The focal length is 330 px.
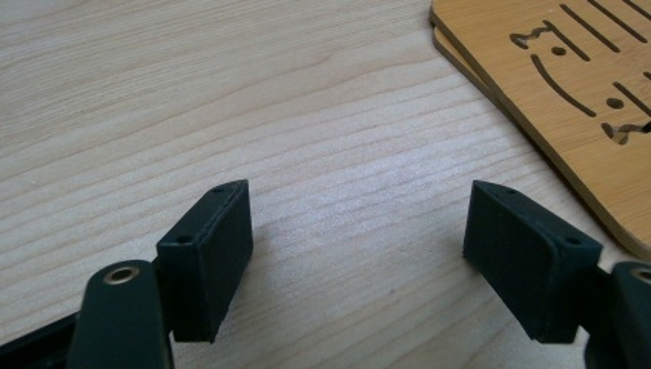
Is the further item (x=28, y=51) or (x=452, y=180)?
(x=28, y=51)

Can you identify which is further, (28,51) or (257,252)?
(28,51)

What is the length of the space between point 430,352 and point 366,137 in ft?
0.248

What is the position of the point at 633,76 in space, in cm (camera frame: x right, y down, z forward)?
(12.3, -4.3, 13.2)

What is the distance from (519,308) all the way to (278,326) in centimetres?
6.3

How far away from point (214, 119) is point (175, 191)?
0.034 m

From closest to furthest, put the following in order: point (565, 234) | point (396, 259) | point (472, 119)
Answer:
point (565, 234), point (396, 259), point (472, 119)

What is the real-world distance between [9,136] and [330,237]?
0.432 ft

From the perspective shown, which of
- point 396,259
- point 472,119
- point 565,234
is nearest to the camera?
point 565,234

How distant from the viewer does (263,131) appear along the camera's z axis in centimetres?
13.0

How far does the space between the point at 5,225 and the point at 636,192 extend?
0.686ft

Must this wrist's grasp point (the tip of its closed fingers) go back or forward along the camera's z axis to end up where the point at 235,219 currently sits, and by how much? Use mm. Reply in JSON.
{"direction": "back", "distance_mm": 31}

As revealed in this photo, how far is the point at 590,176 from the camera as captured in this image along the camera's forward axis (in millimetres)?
111

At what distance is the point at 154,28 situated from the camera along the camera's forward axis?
6.29 inches

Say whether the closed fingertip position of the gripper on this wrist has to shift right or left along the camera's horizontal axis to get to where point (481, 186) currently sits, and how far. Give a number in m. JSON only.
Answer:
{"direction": "right", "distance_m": 0.030}

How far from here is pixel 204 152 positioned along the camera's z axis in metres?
0.125

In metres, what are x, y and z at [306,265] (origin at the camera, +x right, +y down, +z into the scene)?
(-0.006, 0.025, 0.105)

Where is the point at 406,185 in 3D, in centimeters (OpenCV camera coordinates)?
(2.8, 0.0, 11.8)

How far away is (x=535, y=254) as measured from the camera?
6.5 centimetres

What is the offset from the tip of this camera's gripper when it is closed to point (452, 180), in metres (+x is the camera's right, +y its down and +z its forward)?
(0.036, -0.009, 0.006)

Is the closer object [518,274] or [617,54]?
[518,274]

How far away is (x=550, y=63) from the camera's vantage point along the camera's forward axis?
13.6 cm

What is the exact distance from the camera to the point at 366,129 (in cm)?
13.0

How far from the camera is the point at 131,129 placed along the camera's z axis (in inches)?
5.14

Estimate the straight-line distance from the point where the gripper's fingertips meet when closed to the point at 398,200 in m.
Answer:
0.016

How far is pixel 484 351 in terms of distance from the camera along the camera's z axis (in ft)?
0.304
